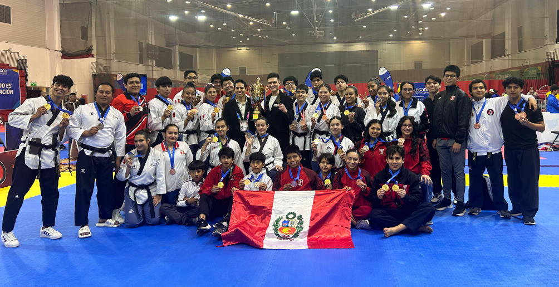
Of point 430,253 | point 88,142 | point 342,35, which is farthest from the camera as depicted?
point 342,35

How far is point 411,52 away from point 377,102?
14.8 meters

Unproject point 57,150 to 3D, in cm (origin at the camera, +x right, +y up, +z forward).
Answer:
(-281, -8, 451)

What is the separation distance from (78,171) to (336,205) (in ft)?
10.9

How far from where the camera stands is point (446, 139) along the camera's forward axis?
5348 mm

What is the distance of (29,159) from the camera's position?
14.0 feet

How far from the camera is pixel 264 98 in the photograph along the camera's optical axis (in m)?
6.09

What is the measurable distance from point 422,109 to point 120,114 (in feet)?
14.4

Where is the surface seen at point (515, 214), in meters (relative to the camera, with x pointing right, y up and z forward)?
(3.42, -1.03, 5.15)

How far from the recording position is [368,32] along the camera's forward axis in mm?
18688

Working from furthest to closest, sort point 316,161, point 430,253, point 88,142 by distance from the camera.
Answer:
point 316,161 → point 88,142 → point 430,253

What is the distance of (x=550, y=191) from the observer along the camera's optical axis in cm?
654

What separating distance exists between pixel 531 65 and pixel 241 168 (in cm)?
1855

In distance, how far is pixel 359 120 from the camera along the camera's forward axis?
5.71 meters

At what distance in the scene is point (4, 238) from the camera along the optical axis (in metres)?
4.30

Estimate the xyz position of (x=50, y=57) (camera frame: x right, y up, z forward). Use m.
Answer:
(-13.31, 5.01, 20.72)

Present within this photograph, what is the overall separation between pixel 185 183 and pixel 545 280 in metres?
4.31

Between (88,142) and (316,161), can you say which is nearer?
(88,142)

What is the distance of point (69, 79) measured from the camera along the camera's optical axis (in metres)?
4.45

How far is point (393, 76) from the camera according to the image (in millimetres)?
18766

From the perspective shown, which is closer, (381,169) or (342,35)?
(381,169)

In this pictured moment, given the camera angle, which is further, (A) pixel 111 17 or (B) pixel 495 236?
(A) pixel 111 17

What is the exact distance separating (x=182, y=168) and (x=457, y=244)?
3.81 meters
